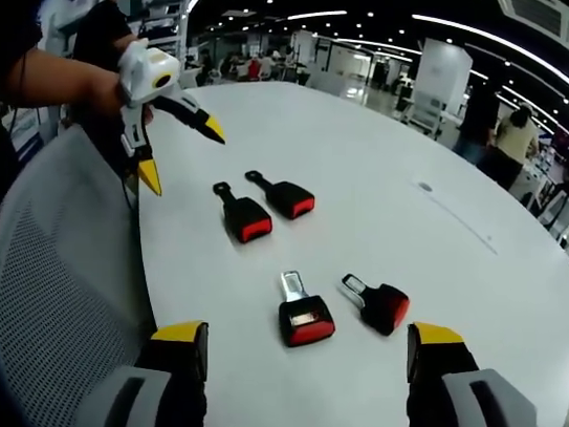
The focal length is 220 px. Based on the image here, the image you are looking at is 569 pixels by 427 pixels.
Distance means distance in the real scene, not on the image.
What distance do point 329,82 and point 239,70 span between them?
424.8 cm

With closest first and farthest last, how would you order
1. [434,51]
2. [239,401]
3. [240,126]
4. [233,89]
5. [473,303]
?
1. [239,401]
2. [473,303]
3. [240,126]
4. [233,89]
5. [434,51]

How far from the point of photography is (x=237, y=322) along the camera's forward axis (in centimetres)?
22.4

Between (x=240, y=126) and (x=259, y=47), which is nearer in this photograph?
(x=240, y=126)

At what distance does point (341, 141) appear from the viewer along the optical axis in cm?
66.2

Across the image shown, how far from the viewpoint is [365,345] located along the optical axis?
209 millimetres

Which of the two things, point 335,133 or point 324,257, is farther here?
point 335,133

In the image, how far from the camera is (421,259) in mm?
313

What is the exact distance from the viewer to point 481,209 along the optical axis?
0.466 m

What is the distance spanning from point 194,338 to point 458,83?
477.8 cm

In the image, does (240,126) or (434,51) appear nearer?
(240,126)

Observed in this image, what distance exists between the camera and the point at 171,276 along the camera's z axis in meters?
0.258

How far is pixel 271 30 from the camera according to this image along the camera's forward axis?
4.966 meters

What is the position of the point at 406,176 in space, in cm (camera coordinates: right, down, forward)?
(32.6, -10.1, 53.3)

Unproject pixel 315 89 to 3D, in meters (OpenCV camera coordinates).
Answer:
(0.229, -0.960, 1.527)

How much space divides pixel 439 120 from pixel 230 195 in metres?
3.025

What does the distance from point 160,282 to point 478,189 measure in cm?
91.5

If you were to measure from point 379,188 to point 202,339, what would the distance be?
0.471 m

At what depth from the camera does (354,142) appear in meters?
0.674

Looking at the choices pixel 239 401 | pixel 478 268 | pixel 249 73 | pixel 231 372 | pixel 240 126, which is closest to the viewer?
pixel 239 401

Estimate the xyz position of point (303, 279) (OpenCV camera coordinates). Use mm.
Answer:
(24, 84, 276)

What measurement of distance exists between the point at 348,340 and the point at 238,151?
0.477 meters

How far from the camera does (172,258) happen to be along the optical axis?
0.279m
